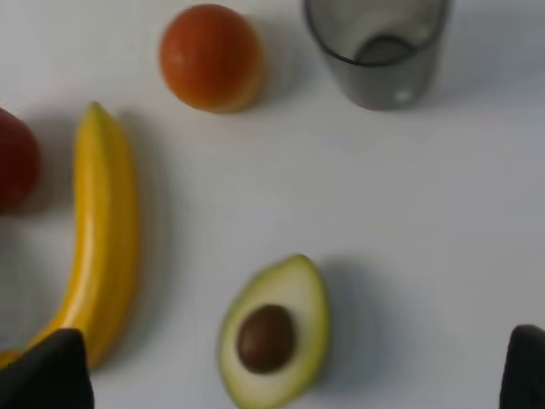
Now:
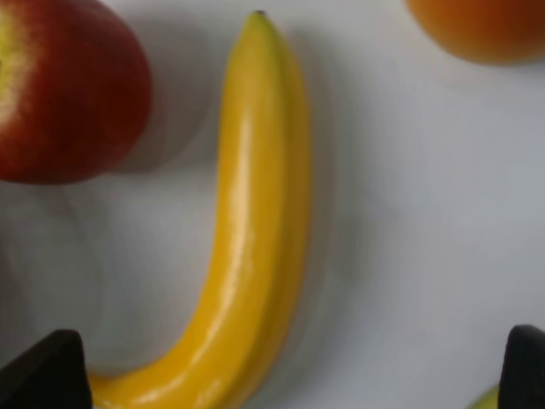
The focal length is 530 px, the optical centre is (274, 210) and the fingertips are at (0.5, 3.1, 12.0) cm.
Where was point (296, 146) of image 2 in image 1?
[117, 172]
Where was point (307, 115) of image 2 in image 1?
[126, 154]
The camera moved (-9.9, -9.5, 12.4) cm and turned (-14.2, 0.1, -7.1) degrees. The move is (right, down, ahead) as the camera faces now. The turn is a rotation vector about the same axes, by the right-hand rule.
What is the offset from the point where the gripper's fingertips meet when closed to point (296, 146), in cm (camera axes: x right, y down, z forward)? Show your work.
Match in image 1: (117, 172)
Lens distortion: small
Without the rotation = (117, 172) rotated by (14.2, -0.1, 7.1) degrees = (122, 14)
Disparity in x = 122 - 296 = -174 px
Pixels from centre = 122 - 274 = -152 px
Depth = (focal length × move right - pixels from centre × move ahead) / disparity = (530 × (-9.9) - (-152) × 12.4) / (-174) = (-5247 - (-1884.8)) / (-174) = -3362.2 / (-174) = 19.3 cm
Right of the camera = (x - centre x) × depth / focal length = (296 - 274) × 19.3 / 530 = 0.8 cm
Down from the camera = (y - centre y) × depth / focal length = (146 - 210) × 19.3 / 530 = -2.3 cm
Offset = (right, down, depth) - fingertips = (0.8, -2.3, 19.3) - (0.5, 3.1, 12.0) = (0.3, -5.4, 7.3) cm
If I closed now, would that point be between the fingertips? no
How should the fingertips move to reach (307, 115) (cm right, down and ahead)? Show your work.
Match in image 1: (126, 154)
Lens distortion: small
Without the rotation = (126, 154) rotated by (14.2, -0.1, 7.1) degrees = (133, -5)
Disparity in x = 133 - 307 = -174 px
Pixels from centre = 133 - 274 = -141 px
Depth = (focal length × move right - pixels from centre × move ahead) / disparity = (530 × (-9.9) - (-141) × 12.4) / (-174) = (-5247 - (-1748.4)) / (-174) = -3498.6 / (-174) = 20.1 cm
Right of the camera = (x - centre x) × depth / focal length = (307 - 274) × 20.1 / 530 = 1.3 cm
Down from the camera = (y - centre y) × depth / focal length = (115 - 210) × 20.1 / 530 = -3.6 cm
Offset = (right, down, depth) - fingertips = (1.3, -3.6, 20.1) - (0.5, 3.1, 12.0) = (0.8, -6.7, 8.1) cm
If I closed now, would that point be between the fingertips? no
